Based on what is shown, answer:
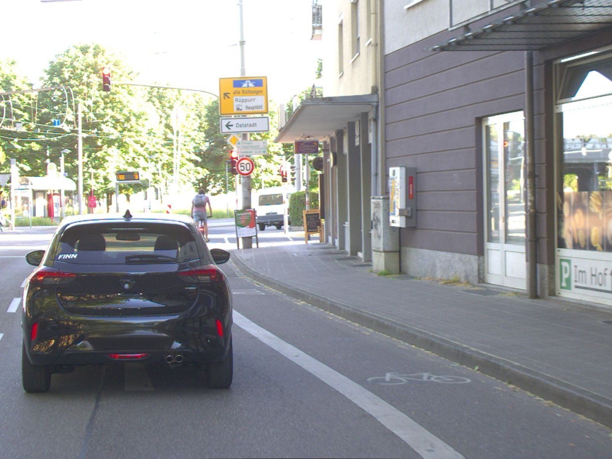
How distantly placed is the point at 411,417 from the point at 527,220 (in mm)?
8939

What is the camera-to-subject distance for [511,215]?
60.5 feet

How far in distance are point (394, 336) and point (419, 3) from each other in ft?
29.2

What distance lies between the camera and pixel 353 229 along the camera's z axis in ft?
114

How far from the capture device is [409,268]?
23281 millimetres

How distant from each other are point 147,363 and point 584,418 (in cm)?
324

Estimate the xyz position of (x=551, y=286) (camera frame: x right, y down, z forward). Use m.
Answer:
(3.14, 0.72, 16.81)

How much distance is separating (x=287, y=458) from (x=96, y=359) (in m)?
2.31

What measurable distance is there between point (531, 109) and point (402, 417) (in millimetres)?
8858

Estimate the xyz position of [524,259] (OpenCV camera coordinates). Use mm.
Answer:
(3003, 409, 18017)

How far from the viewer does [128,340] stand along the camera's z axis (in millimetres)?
9791

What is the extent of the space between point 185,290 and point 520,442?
2.84m

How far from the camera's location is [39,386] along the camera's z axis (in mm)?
10060

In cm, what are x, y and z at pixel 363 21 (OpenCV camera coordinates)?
(132, -474, 3009)

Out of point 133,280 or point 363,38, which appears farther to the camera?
point 363,38

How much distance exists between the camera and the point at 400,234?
2325 cm

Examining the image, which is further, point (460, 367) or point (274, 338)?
point (274, 338)

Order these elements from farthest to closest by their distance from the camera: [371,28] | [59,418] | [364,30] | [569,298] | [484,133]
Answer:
[364,30]
[371,28]
[484,133]
[569,298]
[59,418]

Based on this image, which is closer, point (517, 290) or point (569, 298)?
point (569, 298)

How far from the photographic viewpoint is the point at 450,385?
11.2 metres

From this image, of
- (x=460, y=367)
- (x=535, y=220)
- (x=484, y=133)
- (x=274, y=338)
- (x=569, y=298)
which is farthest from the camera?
(x=484, y=133)

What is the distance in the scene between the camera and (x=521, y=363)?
11.5m

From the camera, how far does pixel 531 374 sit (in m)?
10.9
